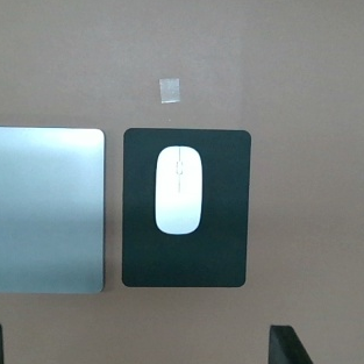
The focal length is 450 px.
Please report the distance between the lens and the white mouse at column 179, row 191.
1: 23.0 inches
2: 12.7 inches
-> 1
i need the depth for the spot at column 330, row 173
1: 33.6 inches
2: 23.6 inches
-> 2
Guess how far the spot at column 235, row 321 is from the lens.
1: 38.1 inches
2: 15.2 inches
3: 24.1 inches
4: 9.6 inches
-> 3
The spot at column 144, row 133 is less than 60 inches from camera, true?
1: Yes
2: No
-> 1
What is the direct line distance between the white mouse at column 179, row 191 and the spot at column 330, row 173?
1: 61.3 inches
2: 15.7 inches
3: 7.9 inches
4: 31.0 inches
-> 3
